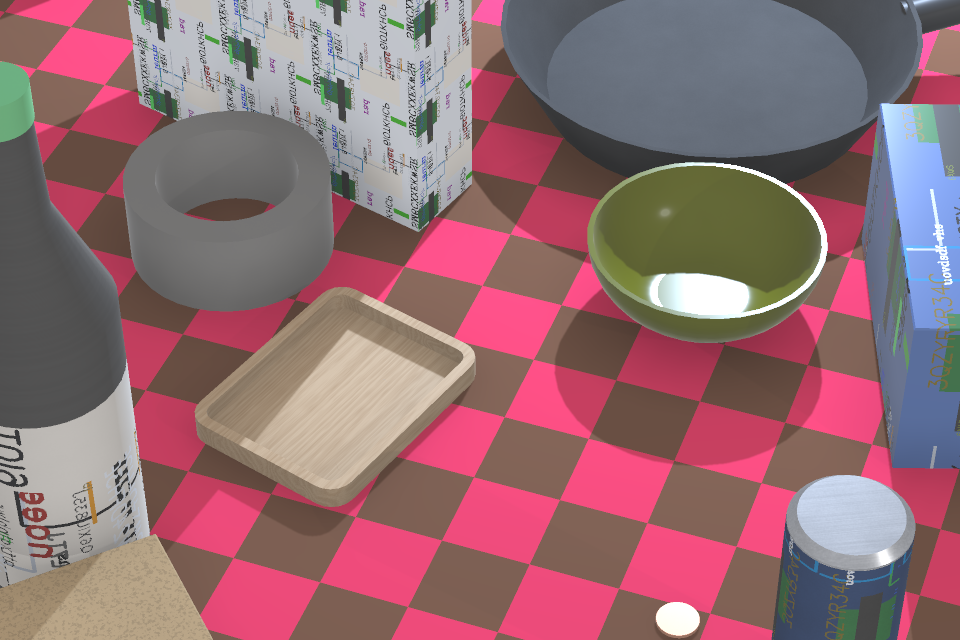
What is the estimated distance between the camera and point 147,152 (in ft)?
4.435

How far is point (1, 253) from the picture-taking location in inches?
39.96

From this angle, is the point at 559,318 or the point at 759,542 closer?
the point at 759,542

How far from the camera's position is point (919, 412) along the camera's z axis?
121.8 cm

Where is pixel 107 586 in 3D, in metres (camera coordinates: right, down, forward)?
(-0.161, 0.115, 1.095)

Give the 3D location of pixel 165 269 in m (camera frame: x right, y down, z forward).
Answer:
(-0.165, -0.026, 1.323)

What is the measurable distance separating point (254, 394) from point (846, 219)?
0.344 m

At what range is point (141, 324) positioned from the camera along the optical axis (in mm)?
1323

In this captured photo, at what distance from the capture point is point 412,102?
1.317 m

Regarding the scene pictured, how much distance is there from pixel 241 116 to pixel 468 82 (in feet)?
0.414

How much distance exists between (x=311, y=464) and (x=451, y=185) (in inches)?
8.43

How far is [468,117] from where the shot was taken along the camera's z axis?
1372 mm

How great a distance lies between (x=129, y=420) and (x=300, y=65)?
31.8cm

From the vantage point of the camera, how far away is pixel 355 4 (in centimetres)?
129.9

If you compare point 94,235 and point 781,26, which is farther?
point 781,26

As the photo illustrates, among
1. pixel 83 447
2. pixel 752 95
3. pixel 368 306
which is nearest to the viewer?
pixel 83 447

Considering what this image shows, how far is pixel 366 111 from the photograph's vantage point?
4.407ft
